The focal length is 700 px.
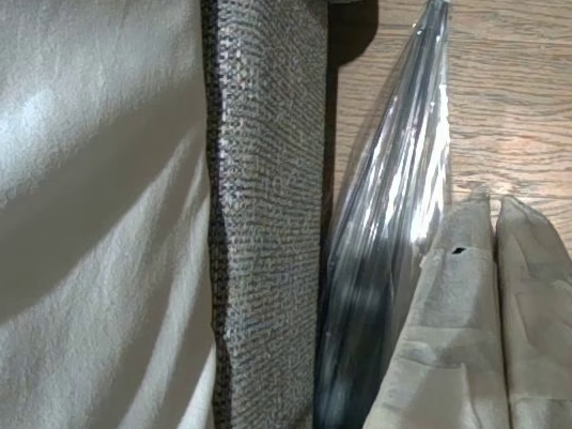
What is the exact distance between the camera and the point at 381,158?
0.59 meters

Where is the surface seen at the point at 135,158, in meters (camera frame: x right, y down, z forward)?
(-0.045, -0.016, 0.227)

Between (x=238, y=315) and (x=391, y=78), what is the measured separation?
345mm

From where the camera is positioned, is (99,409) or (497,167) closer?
(99,409)

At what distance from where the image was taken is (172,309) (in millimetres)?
250

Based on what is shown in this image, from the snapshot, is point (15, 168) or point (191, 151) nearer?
point (15, 168)

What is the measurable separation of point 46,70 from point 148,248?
71 mm

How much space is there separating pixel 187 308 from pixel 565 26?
1.524ft

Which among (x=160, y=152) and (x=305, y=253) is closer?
(x=160, y=152)

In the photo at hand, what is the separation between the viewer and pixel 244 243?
12.85 inches

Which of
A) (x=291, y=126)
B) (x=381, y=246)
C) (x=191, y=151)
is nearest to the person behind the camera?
(x=191, y=151)

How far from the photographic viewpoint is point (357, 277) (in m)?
0.56

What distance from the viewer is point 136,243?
0.745ft

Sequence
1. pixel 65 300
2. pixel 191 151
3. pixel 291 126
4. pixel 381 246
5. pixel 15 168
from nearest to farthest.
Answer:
pixel 15 168 → pixel 65 300 → pixel 191 151 → pixel 291 126 → pixel 381 246

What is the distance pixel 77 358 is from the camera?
0.19m

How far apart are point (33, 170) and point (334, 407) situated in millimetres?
420

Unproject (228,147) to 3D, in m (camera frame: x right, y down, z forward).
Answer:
(-0.024, -0.028, 0.314)

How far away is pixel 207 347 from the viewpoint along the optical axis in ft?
0.95

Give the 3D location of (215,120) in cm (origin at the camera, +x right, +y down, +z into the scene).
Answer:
(-2.9, -3.9, 31.0)

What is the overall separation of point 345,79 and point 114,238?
438 mm

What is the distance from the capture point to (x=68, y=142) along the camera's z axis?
186mm

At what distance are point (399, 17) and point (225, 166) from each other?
0.35 meters

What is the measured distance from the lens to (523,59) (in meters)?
0.59
